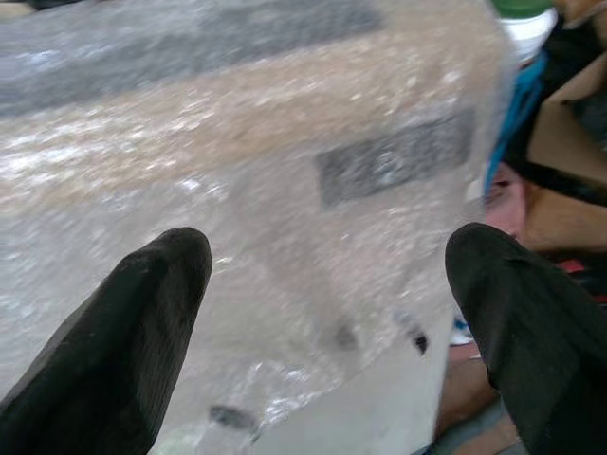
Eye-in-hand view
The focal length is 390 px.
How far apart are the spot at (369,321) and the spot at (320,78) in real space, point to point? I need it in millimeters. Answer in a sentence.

The 3D distance between the spot at (369,321) and the spot at (320,78) comes to 215 mm.

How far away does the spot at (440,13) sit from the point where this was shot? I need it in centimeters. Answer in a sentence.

The spot at (440,13) appears at a camera distance of 26.3 cm.

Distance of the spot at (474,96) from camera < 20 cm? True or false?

False

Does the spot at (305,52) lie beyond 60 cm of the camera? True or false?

False

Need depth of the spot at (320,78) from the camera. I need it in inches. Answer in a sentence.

Looking through the camera, the spot at (320,78) is about 9.6 in away.

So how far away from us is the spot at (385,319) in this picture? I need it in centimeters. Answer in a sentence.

The spot at (385,319) lies at roughly 35.5 cm from the camera.

